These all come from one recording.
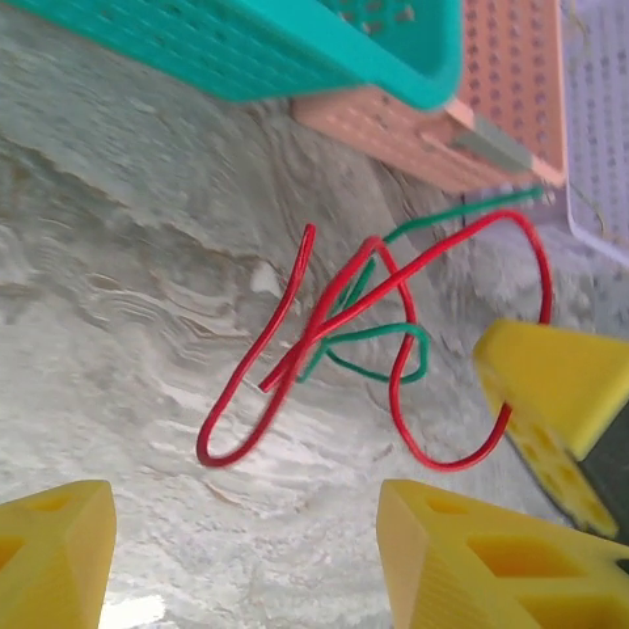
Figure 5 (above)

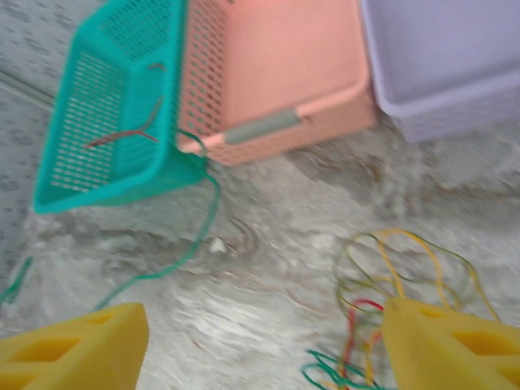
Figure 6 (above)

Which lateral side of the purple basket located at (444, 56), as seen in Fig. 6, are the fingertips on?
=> Left.
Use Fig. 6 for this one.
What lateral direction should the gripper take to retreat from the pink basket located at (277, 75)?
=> Left.
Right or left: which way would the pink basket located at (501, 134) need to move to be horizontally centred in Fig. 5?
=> Left.
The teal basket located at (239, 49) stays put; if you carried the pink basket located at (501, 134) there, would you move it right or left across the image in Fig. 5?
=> Left.
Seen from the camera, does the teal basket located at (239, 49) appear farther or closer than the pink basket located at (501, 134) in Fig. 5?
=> Closer.
